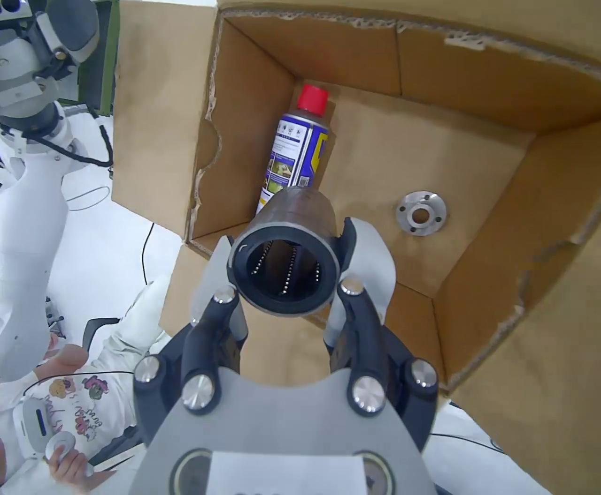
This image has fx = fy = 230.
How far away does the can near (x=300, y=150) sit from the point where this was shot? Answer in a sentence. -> I'd say 10.7 inches.
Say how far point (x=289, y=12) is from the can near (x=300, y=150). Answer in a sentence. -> The distance is about 5.3 inches.
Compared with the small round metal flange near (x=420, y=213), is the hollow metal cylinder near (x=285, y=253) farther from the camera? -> No
